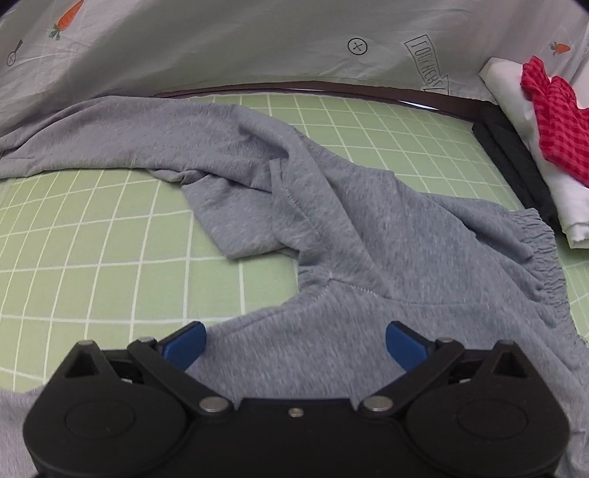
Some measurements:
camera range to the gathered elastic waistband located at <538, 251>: 8.0 inches.
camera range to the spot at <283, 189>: 7.9 inches.
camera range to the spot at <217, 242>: 7.7 inches.
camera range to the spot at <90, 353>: 2.6 inches.
